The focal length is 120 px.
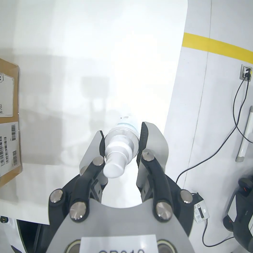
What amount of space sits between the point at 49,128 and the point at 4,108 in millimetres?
85

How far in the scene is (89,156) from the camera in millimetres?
95

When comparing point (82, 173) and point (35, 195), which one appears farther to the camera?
point (35, 195)

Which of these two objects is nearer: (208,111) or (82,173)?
(82,173)

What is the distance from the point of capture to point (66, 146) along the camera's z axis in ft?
0.84

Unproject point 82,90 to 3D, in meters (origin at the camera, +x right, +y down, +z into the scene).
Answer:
(-0.092, -0.073, 0.237)

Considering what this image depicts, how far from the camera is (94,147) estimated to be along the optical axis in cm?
10.2

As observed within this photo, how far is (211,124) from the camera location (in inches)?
33.34

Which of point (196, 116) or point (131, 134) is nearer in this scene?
point (131, 134)

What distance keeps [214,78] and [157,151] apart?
1.01m

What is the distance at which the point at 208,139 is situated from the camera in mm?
862

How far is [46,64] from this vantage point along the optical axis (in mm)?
223

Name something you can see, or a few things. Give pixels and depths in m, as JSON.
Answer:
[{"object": "bottle", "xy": [116, 156], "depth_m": 0.086}, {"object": "table", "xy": [96, 59], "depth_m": 0.227}]

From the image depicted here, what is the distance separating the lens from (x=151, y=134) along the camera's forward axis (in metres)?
0.10

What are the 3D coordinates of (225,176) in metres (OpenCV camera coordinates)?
(0.834, 0.424, 0.931)

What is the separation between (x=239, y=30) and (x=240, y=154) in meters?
0.98

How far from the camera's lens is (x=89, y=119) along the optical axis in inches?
9.81

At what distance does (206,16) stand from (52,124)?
1180mm
